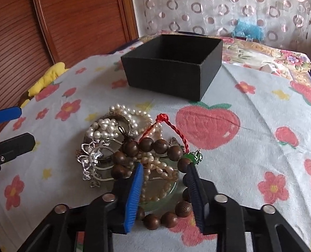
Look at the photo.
**Estimate the camera's range to pixel (166,186). No need to be exact. Don't use digits.**
twelve centimetres

**I'd like to know the distance between pixel (115,14) and pixel (34,101). No need to be exact. Don't use digits.**
one hundred six centimetres

**Would you say pixel (115,14) lies more than 200 centimetres from where the camera is? Write 1 for yes and 0 for no.**
0

**Can you tell me which is farther away, pixel (161,91) or pixel (34,101)?**
pixel (34,101)

**How far back from the lens is pixel (237,97)? No need to be exact. Don't use digits.**
twenty-one centimetres

**ok so pixel (230,218) and pixel (287,54), which one is further away from the camera in this shot**
pixel (287,54)

**Give an estimate of the distance between pixel (230,218) and pixel (237,97). No need to be exact. Don't use digits.**
nineteen centimetres

**What's the straight distance from pixel (287,54) over to pixel (161,91)? No need to be exact. Don't use digits.**
one hundred twenty-six centimetres

